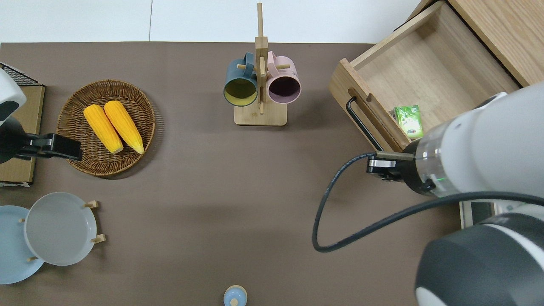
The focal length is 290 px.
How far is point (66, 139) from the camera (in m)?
0.455
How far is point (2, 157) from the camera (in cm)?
39.8
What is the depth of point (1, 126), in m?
0.382
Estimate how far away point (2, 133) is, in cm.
38.2
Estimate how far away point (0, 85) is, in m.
0.349
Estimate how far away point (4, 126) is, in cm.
38.5
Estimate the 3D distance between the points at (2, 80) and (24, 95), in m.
0.026
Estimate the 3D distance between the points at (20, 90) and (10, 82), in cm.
1.2
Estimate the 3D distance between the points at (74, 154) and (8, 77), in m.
0.147
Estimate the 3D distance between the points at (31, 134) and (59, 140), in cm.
4.8
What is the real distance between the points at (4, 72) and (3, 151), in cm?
10.4
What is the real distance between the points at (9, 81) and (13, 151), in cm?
10.4
